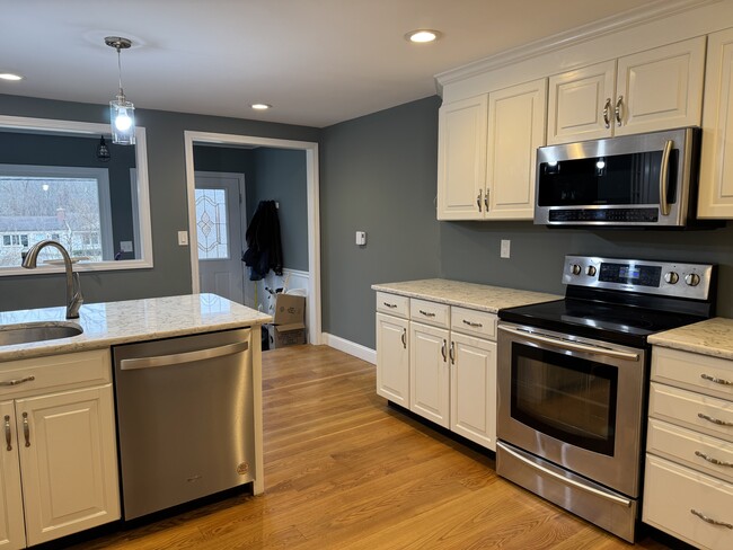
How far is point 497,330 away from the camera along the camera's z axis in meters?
2.64

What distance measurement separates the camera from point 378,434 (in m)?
3.23

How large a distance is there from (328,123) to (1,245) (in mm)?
3863

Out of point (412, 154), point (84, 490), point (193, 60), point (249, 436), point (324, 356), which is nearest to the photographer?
point (84, 490)

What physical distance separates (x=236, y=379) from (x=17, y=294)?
265 centimetres

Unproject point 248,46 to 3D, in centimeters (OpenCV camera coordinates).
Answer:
(-65, -126, 275)

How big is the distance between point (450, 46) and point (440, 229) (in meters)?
1.41

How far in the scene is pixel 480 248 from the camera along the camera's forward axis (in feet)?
11.5

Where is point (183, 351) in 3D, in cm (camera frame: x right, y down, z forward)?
(-81, 34, 220)

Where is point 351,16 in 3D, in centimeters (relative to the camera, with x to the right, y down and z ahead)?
(-7, -121, 234)

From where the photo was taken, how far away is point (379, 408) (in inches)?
144

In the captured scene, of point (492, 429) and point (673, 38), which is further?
point (492, 429)

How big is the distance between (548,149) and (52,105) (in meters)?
3.75

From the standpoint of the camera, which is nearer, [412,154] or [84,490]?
[84,490]

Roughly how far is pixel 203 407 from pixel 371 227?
2.67 meters

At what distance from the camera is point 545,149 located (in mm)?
2668

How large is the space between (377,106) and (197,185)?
3.34m

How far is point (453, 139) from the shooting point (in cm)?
326

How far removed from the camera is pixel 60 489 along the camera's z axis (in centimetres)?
200

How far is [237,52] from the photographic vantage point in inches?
112

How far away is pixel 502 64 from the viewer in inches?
115

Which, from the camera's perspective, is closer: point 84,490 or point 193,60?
point 84,490

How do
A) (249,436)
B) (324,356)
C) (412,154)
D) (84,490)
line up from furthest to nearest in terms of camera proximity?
(324,356), (412,154), (249,436), (84,490)
